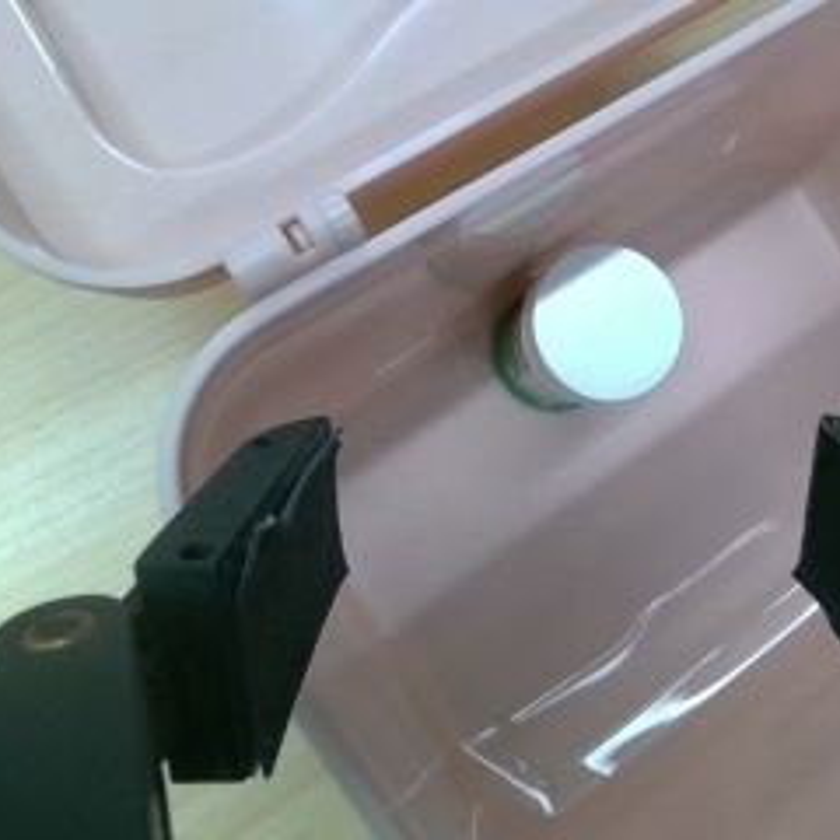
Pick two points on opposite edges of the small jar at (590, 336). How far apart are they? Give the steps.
Real span: about 3.8 cm
Edge pixels: (537, 283), (643, 389)
Span in pixels = sqrt((643 - 537)^2 + (389 - 283)^2) = 150 px
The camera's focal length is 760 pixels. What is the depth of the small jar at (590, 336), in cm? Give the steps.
Depth = focal length * real span / span in pixels = 760 * 3.8 / 150 = 19.3 cm
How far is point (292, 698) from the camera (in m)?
0.083
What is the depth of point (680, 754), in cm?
24.7
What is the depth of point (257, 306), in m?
0.106
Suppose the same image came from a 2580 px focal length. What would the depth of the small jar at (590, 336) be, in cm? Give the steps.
Depth = focal length * real span / span in pixels = 2580 * 3.8 / 150 = 65.4 cm
